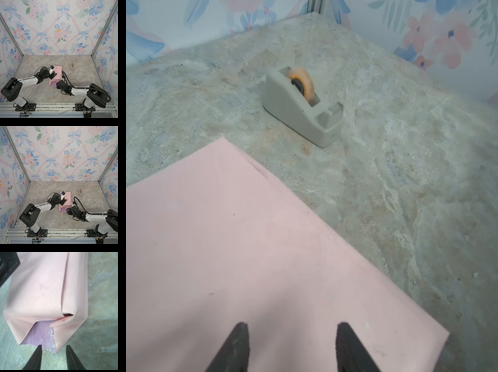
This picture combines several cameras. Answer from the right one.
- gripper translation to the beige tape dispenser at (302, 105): right 1.4 cm, then up 5.8 cm, then forward 26.4 cm
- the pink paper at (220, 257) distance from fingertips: 9.5 cm
